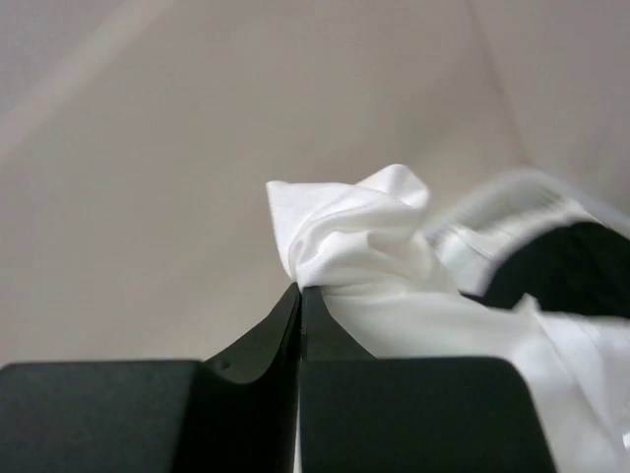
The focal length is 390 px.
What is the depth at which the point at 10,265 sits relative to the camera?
473 mm

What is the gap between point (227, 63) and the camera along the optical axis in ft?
1.328

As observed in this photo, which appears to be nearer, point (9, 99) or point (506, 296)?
point (9, 99)

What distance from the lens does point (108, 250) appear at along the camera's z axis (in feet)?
1.617

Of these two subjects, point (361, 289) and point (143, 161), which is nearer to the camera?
point (361, 289)

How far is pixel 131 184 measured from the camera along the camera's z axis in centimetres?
45.2

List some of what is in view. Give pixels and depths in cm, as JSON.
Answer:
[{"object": "clothes", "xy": [354, 236], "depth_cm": 14.0}]

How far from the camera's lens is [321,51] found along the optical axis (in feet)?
1.376

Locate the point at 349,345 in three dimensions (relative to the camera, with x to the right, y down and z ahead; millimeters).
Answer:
(7, 23, 86)

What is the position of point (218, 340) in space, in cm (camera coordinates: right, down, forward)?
(-16.0, 16.3, 62.6)

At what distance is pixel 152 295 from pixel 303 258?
0.471 meters

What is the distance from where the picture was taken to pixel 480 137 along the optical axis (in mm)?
527

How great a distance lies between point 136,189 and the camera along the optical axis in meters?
0.457

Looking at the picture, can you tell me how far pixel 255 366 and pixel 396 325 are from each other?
82 millimetres

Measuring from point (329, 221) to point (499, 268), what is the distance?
399mm

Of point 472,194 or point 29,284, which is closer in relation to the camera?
point 29,284

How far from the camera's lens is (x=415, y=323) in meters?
0.146

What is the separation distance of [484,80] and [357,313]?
0.454 meters
